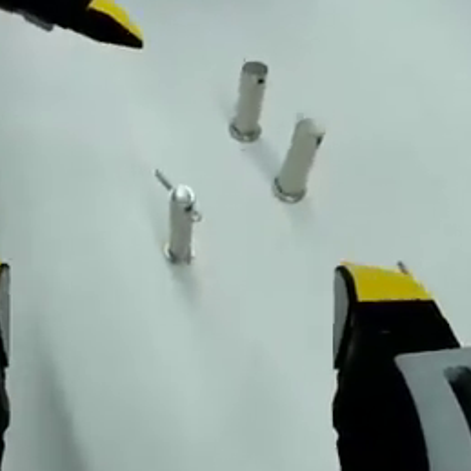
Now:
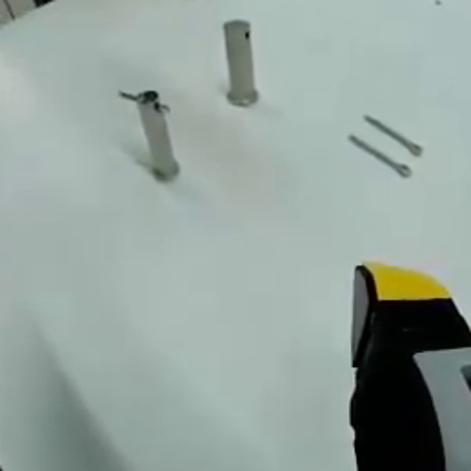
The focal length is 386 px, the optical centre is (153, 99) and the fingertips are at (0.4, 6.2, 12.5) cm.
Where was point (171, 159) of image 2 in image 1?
[188, 253]
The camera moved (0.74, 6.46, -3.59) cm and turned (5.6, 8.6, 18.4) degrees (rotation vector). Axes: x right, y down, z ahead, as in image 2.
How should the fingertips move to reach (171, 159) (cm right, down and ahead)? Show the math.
In image 1: (188, 253)
Lens distortion: noticeable, but triangulation still works here
Corrected for the turn = (188, 253) rotated by (-5.6, -8.6, -18.4) degrees = (186, 285)
Parallax in y = 285 - 159 = 126 px
Pixels from centre = 285 - 99 = 186 px
Depth = (focal length · move down - pixels from centre · move ahead) / parallax = (386 · 6.46 - 186 · (-3.59)) / 126 = (2493.56 - (-667.74)) / 126 = 3161.3 / 126 = 25.1 cm
Right of the camera = (x - centre x) · depth / focal length = (171 - 153) · 25.1 / 386 = 1.2 cm
Down from the camera = (y - centre y) · depth / focal length = (159 - 99) · 25.1 / 386 = 3.9 cm
From the fingertips = (right, down, depth) - fingertips = (1.2, 3.9, 25.1) - (0.4, 6.2, 12.5) = (0.8, -2.3, 12.6) cm
Is that point where the fingertips would close? no
